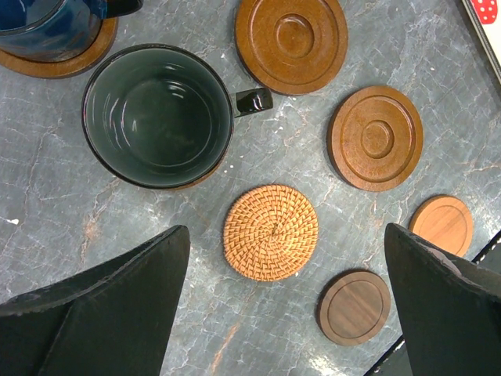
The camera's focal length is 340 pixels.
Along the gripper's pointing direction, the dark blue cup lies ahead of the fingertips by 115 mm.
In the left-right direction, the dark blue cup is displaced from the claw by 140 mm left.
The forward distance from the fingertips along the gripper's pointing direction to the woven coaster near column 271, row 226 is 104 mm.
